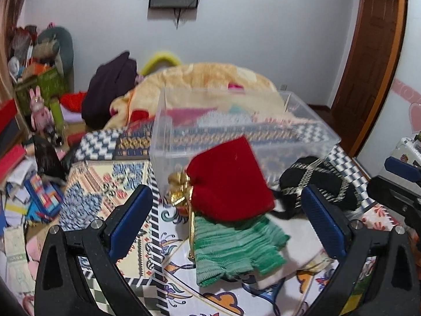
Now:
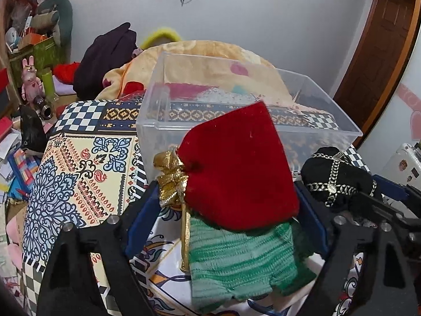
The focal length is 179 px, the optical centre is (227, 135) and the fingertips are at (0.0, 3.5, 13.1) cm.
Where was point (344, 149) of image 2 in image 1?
[324, 156]
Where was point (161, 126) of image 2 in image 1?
[168, 155]
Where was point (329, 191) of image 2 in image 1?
[297, 194]
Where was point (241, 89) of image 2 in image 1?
[238, 108]
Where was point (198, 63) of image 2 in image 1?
[197, 87]
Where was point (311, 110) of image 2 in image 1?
[302, 121]
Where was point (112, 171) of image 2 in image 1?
[131, 190]
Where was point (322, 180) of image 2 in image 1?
[294, 185]
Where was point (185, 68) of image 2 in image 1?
[185, 93]
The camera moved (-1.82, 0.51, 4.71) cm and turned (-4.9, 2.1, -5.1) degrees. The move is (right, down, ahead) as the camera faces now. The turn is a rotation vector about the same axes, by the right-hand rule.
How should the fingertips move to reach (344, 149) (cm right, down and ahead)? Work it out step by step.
Match in image 1: (324, 156)
Lens distortion: too large to triangulate
Depth by eye ≈ 20.5 cm
Right of the camera ≈ 15.9 cm
Down from the camera ≈ 1.9 cm
From the fingertips = (right, down, depth) − fingertips = (15.9, 1.9, 20.5) − (0.0, 3.5, 13.1) = (15.9, -1.6, 7.4) cm
Is that point where the fingertips would close? no
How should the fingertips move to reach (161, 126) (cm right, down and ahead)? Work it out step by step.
Match in image 1: (168, 155)
Lens distortion: small
Corrected for the turn = (168, 155) rotated by (4.9, -2.1, 5.1) degrees = (160, 134)
Parallax in y = 134 − 126 = 8 px, too small to triangulate
Depth by eye ≈ 11.7 cm
Right of the camera ≈ -4.5 cm
Down from the camera ≈ -0.6 cm
From the fingertips = (right, down, depth) − fingertips = (-4.5, -0.6, 11.7) − (0.0, 3.5, 13.1) = (-4.5, -4.1, -1.4) cm
Is that point where the fingertips would close? no
